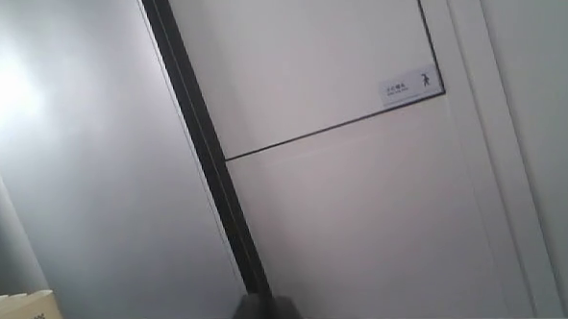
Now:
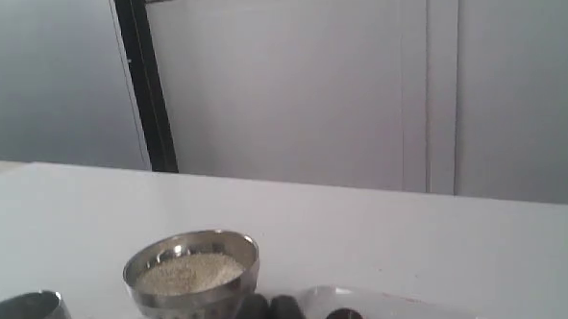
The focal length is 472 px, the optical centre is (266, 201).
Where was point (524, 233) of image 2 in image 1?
out of view
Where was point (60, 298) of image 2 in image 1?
out of view
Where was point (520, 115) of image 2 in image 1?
out of view
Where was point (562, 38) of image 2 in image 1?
out of view
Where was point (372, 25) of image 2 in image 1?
[436, 148]
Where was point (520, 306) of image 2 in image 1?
out of view
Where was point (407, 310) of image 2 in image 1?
out of view
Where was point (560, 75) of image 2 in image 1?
out of view
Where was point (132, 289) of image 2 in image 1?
out of view
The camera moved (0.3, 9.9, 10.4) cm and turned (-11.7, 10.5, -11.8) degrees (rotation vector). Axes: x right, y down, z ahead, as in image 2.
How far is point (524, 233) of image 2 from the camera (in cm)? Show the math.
In image 1: out of view, so can't triangulate
Depth ≈ 60.7 cm
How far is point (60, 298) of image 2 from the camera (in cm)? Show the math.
In image 1: out of view, so can't triangulate
Depth ≈ 43.5 cm
